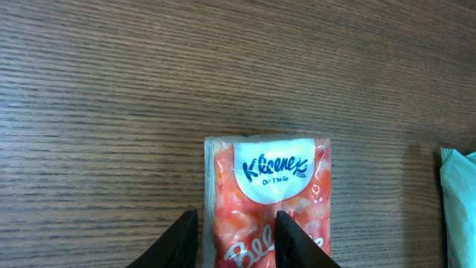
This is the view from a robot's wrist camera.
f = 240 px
> In the picture, if the pale green wipes pack at [458, 168] slid a little to the right, would the sideways gap between the pale green wipes pack at [458, 168] and the orange barcoded packet at [268, 170] widen?
yes
> If you extend the line from the pale green wipes pack at [458, 168] through the orange barcoded packet at [268, 170] beyond the orange barcoded packet at [268, 170], does it keep heading right or left horizontally?
left
> Does reaching the orange barcoded packet at [268, 170] with the camera take a longer move than reaching the pale green wipes pack at [458, 168]?
no
